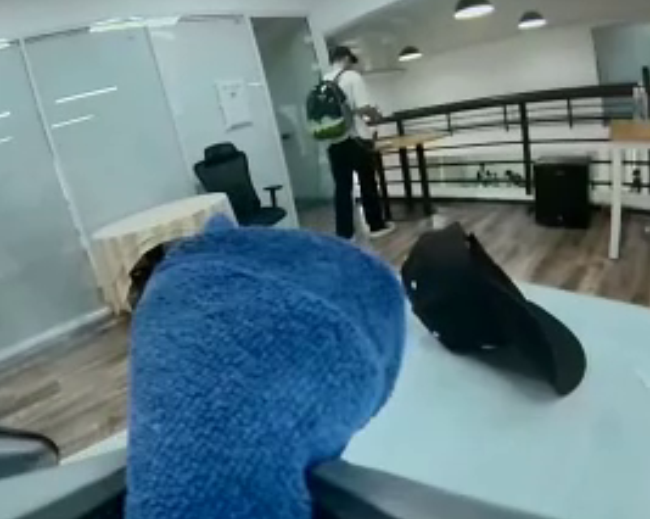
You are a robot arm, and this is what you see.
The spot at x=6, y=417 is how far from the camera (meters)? About 1.4 metres.
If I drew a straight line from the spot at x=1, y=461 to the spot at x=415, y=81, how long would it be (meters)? About 5.9 metres.
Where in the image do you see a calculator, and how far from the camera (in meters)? Not in frame.
